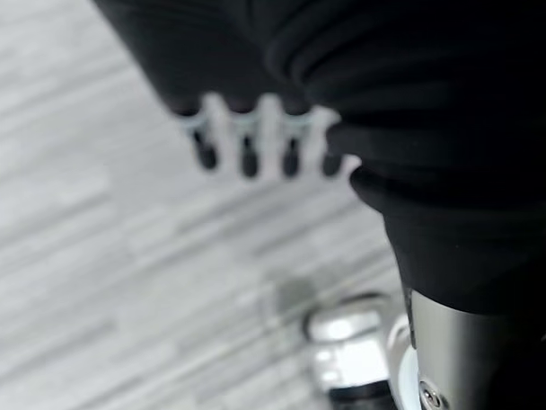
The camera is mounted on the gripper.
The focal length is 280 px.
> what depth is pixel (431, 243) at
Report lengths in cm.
7.9
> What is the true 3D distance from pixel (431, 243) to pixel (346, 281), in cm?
48.0
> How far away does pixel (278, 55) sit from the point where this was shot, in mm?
78
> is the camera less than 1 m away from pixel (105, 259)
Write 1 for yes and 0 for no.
1
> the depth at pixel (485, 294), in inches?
3.1
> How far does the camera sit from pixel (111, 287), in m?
0.527
